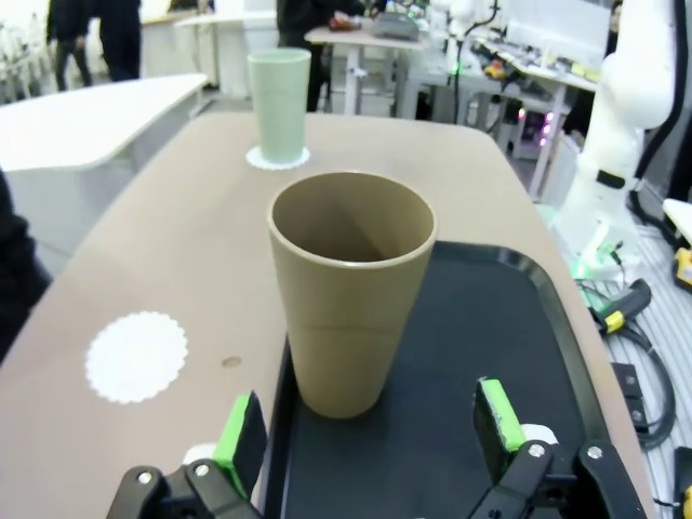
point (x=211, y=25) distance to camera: 120.5 in
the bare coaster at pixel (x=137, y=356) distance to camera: 12.0 in
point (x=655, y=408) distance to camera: 16.5 in
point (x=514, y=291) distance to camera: 15.2 in
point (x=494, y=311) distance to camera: 14.3 in
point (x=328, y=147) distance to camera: 24.4 in
